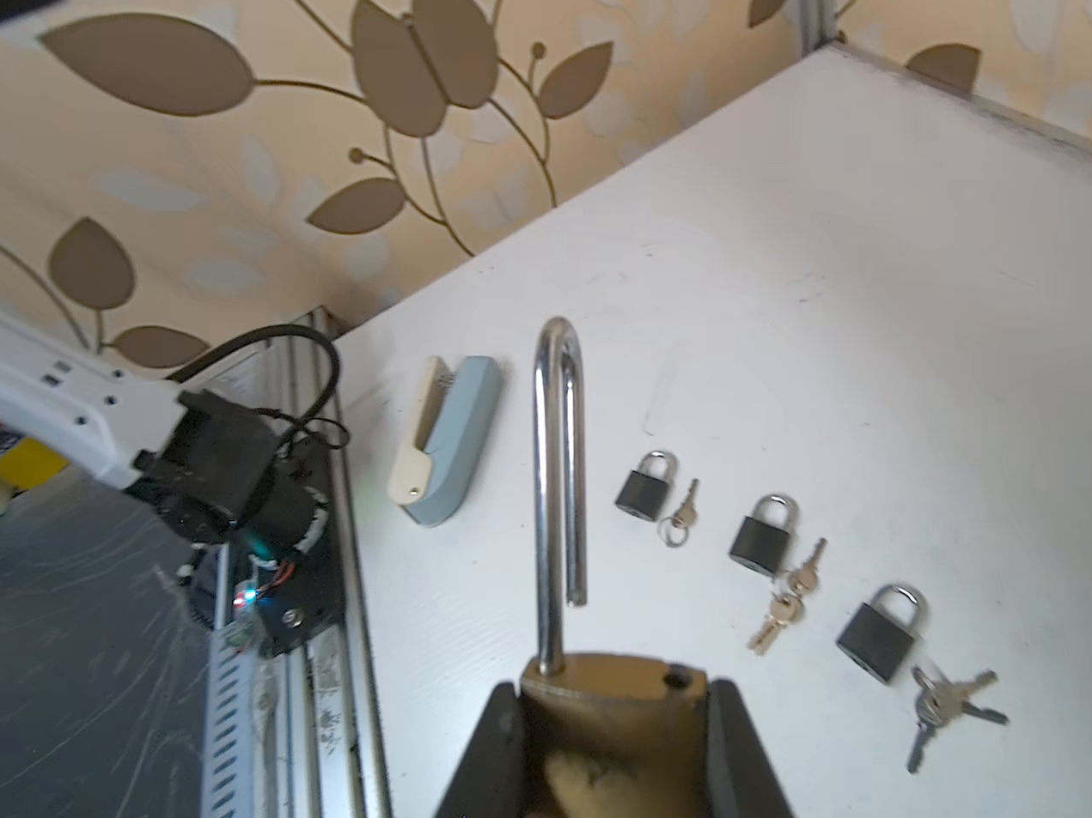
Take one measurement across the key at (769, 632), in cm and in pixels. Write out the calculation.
Actual size ≈ 4.0 cm
Edges: (756, 653), (795, 595)
Apparent size = √((795 − 756)² + (653 − 595)²) = 70 px
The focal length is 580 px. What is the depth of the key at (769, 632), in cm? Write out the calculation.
Depth = focal length × actual size / apparent size = 580 × 4.0 / 70 = 33.1 cm
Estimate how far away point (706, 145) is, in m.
0.69
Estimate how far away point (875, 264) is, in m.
0.50
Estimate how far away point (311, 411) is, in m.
0.57
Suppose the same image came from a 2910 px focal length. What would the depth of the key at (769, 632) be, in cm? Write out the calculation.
Depth = focal length × actual size / apparent size = 2910 × 4.0 / 70 = 166.3 cm
